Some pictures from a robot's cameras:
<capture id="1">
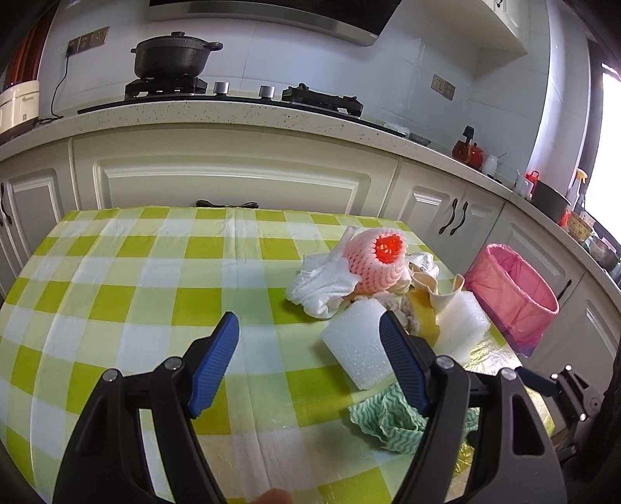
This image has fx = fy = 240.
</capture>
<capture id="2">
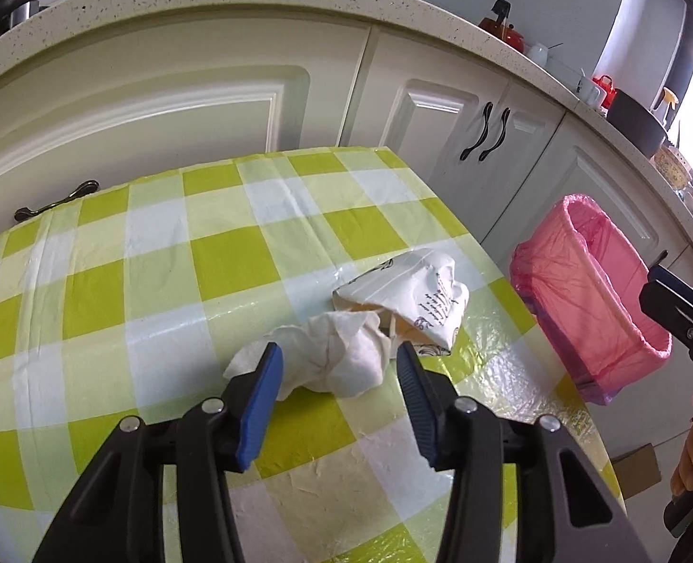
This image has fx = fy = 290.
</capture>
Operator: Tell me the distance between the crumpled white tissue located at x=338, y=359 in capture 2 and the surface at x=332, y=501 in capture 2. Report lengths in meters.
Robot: Straight line: 0.080 m.
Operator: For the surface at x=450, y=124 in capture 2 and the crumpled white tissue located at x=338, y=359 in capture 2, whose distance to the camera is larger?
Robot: The surface at x=450, y=124 in capture 2.
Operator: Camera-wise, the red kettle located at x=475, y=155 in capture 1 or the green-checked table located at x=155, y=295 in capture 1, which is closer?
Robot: The green-checked table is closer.
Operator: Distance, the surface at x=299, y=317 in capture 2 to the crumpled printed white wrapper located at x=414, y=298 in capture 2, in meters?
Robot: I get 0.074 m.
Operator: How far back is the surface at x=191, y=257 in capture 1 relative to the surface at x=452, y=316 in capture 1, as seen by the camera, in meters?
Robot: Something like 0.082 m.
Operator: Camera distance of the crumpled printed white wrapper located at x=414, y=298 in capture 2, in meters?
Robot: About 0.156 m.
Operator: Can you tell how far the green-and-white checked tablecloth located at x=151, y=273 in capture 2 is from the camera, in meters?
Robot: I'd say 0.175 m.
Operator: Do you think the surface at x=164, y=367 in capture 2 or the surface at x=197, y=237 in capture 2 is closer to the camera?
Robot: That would be the surface at x=164, y=367 in capture 2.
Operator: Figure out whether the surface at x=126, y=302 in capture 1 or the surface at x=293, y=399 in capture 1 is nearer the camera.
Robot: Closer: the surface at x=293, y=399 in capture 1
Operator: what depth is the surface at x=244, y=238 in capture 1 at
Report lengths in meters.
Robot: 0.370 m from the camera.
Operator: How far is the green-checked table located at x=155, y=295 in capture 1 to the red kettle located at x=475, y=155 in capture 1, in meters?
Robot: Estimated: 1.332 m.
